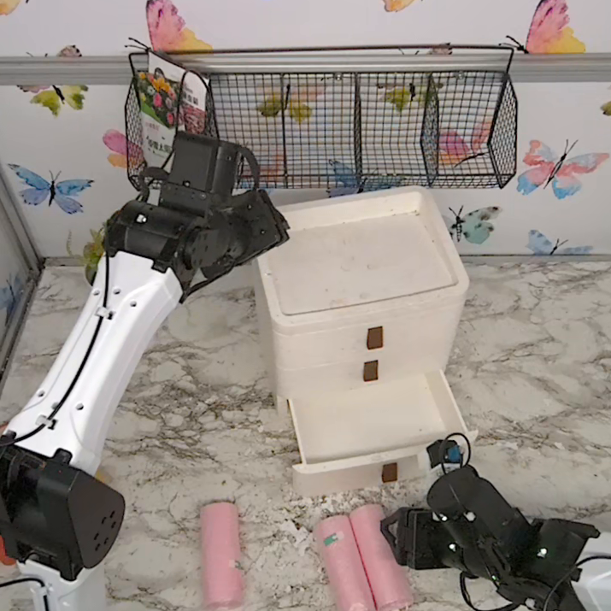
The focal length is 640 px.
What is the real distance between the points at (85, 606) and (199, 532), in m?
0.326
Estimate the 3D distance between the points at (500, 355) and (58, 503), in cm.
81.2
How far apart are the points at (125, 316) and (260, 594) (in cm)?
49.6
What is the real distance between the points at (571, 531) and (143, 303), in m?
0.452
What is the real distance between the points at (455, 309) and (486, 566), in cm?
33.6
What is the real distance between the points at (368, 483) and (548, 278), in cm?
55.3
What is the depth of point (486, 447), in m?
0.988
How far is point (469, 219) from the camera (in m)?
1.209
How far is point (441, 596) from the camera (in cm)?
84.4
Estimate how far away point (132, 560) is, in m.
0.877
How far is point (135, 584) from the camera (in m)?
0.856
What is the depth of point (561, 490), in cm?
94.1
